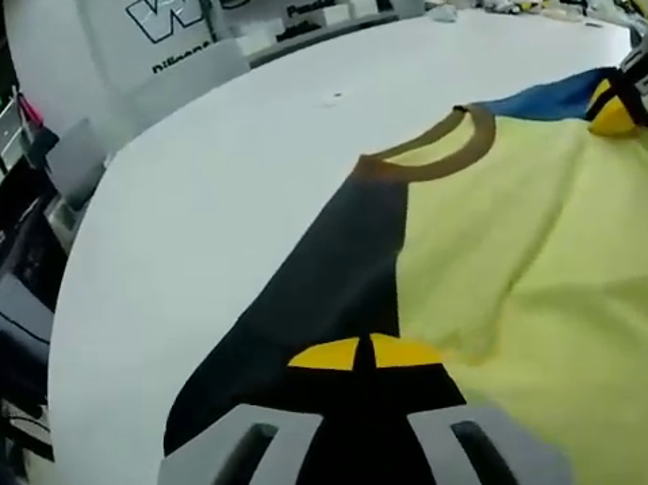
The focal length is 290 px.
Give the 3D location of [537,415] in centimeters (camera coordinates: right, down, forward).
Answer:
(7.9, 7.3, 7.4)

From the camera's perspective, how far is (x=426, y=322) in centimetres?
12.1

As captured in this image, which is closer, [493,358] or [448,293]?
[493,358]

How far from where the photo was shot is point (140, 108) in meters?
0.745

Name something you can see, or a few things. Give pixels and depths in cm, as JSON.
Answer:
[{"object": "white worktop", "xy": [223, 170], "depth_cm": 29.9}, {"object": "dark sleeve", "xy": [318, 292], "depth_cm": 15.1}]

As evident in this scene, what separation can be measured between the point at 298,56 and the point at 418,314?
0.837 metres

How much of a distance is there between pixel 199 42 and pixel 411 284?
2.578m

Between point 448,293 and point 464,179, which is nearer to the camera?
point 448,293

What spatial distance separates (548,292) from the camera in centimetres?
10.6

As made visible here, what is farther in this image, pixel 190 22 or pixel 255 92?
pixel 190 22

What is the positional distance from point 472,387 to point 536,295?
55mm

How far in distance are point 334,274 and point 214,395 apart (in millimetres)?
94

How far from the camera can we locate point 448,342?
0.366 ft

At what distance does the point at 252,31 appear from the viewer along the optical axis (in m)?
1.526

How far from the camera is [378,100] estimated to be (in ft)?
1.011

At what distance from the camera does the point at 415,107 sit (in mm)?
271

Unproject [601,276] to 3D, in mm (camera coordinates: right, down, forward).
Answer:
(141, 24, 96)

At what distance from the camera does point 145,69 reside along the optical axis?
66.34 inches
